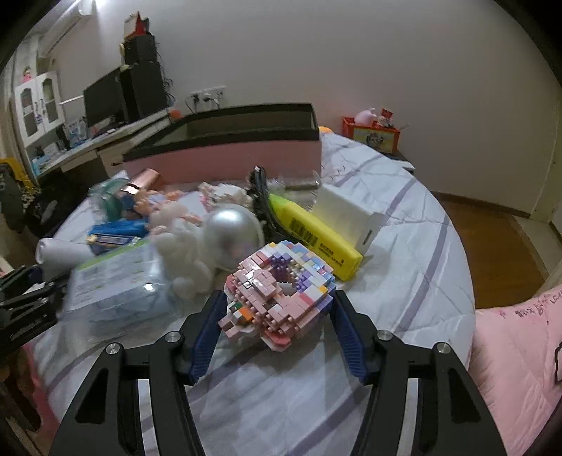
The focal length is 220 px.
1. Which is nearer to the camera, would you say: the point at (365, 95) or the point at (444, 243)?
The point at (444, 243)
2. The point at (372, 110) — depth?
98.0 centimetres
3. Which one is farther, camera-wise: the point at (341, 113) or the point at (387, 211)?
The point at (341, 113)
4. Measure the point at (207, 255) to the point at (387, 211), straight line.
16.3 centimetres
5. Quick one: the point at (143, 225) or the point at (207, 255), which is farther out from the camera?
The point at (143, 225)
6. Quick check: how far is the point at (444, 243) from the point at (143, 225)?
27.8 centimetres
